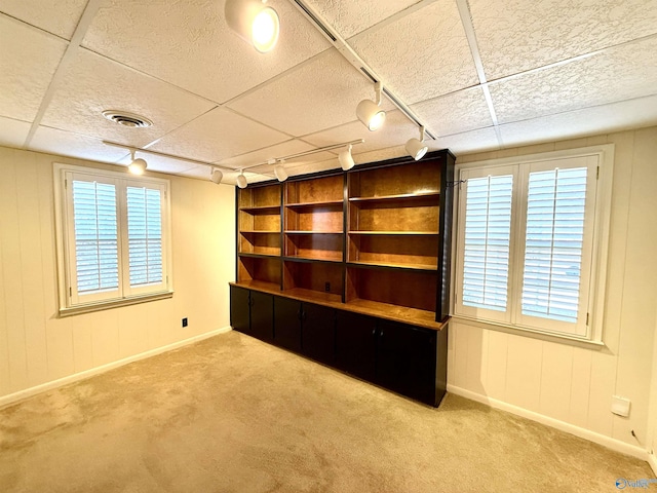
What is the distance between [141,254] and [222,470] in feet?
8.67

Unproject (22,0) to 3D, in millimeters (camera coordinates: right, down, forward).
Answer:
(-997, -800, 865)

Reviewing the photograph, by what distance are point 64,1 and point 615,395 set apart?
3848mm

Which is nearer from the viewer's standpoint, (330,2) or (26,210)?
(330,2)

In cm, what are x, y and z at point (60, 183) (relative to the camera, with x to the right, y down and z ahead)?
(-274, -65, 272)

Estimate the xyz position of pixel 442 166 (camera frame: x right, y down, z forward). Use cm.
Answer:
(106, -74, 247)

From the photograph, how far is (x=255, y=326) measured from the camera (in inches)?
159

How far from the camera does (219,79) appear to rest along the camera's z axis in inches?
52.2

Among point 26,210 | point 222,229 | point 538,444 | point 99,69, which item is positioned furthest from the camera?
point 222,229

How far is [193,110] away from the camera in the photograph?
5.50 feet

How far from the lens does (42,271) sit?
267cm

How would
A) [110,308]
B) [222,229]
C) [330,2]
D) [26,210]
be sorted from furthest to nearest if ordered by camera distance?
[222,229]
[110,308]
[26,210]
[330,2]

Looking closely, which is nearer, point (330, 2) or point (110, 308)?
point (330, 2)

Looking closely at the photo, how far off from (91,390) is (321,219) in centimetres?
313

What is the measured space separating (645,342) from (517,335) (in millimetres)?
770

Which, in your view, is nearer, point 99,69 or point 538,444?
point 99,69

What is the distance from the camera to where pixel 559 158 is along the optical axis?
7.16ft

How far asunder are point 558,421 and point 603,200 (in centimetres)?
185

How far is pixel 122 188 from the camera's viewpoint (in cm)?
313

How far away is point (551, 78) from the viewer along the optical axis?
1.32m

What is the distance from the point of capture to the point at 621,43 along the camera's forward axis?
42.4 inches

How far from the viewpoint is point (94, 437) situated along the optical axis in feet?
6.86

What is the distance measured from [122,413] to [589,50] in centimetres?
393
